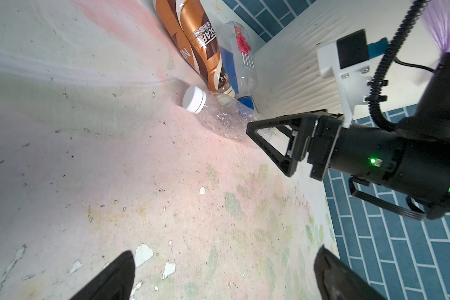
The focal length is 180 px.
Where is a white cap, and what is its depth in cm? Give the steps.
Position in the image: (195, 96)
Edge pixels: (184, 94), (204, 104)
Apparent size = √((204 - 184)² + (104 - 94)²) = 22 px
Actual size ≈ 3.1 cm
Distance from the camera = focal length · actual size / apparent size = 180 · 3.1 / 22 = 25.4 cm
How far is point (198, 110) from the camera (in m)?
0.249
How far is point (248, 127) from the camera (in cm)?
21.7
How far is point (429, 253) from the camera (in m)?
0.508
